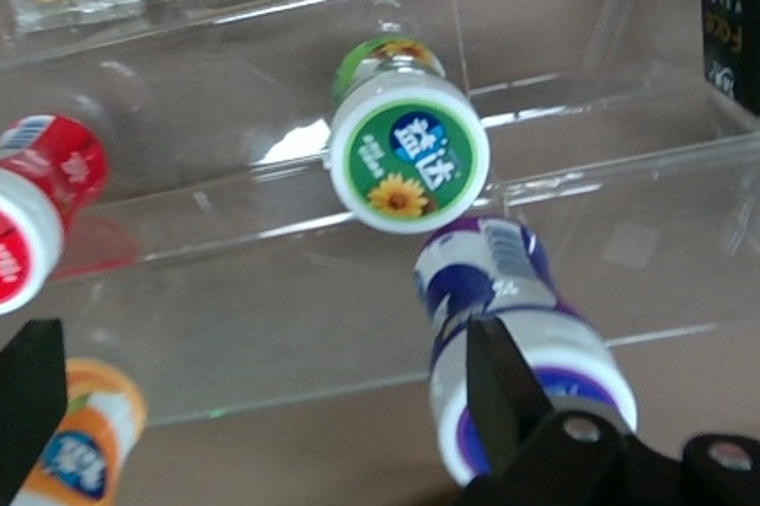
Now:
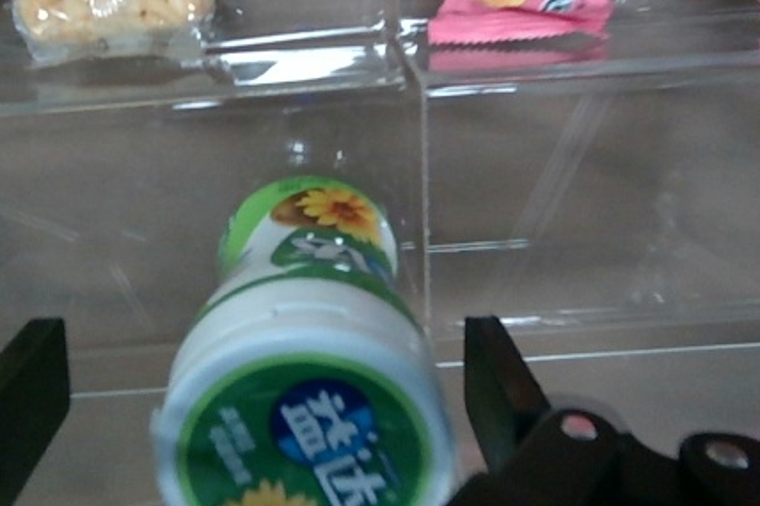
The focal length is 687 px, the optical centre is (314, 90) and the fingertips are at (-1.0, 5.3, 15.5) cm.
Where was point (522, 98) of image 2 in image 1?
out of view
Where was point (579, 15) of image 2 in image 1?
out of view
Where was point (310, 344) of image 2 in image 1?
[405, 96]
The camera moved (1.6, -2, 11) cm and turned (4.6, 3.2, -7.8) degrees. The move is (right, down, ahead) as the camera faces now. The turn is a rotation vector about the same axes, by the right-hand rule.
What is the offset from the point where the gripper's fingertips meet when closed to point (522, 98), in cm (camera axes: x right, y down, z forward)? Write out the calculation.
Same point in image 1: out of view, so can't triangulate
Estimated depth ≈ 27.7 cm
Right of the camera = (x - centre x) × depth / focal length = (522 - 314) × 27.7 / 687 = 8.4 cm
Down from the camera = (y - centre y) × depth / focal length = (98 - 90) × 27.7 / 687 = 0.3 cm
Offset = (right, down, depth) - fingertips = (8.4, 0.3, 27.7) - (-1.0, 5.3, 15.5) = (9.4, -5.0, 12.2) cm
Between the fingers? no
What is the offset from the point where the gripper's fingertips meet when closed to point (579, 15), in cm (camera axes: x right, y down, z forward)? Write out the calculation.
Same point in image 1: out of view, so can't triangulate
Estimated depth ≈ 21.6 cm
Right of the camera = (x - centre x) × depth / focal length = (579 - 314) × 21.6 / 687 = 8.3 cm
Down from the camera = (y - centre y) × depth / focal length = (15 - 90) × 21.6 / 687 = -2.4 cm
Offset = (right, down, depth) - fingertips = (8.3, -2.4, 21.6) - (-1.0, 5.3, 15.5) = (9.3, -7.7, 6.1) cm
Between the fingers? no
